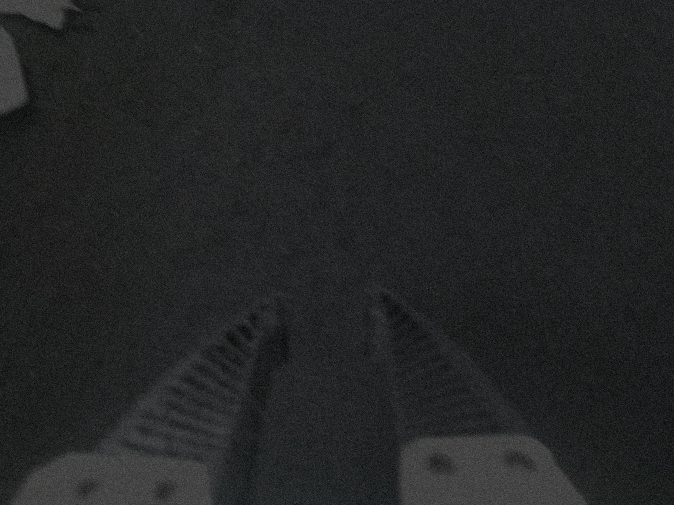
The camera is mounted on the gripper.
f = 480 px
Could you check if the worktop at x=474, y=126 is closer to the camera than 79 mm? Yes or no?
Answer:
no
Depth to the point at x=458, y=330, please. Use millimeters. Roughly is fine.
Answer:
166 mm
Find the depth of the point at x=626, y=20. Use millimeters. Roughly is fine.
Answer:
195 mm
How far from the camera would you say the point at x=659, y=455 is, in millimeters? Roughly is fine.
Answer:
145 mm
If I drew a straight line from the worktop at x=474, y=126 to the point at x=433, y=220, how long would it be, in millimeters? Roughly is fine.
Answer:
43 mm
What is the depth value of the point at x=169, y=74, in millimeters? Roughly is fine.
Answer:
219 mm
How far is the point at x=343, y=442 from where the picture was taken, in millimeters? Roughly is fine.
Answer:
160 mm
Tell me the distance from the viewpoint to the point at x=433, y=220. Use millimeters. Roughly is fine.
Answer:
180 mm
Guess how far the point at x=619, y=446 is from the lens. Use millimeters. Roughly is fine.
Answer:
148 mm
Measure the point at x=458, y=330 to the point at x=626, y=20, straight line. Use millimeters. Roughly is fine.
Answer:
146 mm
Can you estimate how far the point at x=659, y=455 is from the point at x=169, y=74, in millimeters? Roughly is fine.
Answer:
237 mm
